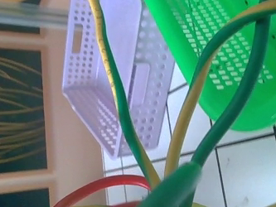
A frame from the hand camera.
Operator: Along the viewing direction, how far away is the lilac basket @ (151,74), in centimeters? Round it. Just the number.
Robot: 49
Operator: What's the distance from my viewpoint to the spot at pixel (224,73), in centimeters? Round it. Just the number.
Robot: 31
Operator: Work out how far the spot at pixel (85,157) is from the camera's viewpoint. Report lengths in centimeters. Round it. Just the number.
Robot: 84
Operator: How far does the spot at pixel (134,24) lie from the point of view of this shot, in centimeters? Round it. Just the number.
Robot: 62
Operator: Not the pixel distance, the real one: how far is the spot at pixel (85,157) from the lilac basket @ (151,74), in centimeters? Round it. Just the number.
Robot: 43
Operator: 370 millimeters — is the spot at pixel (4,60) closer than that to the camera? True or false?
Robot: false
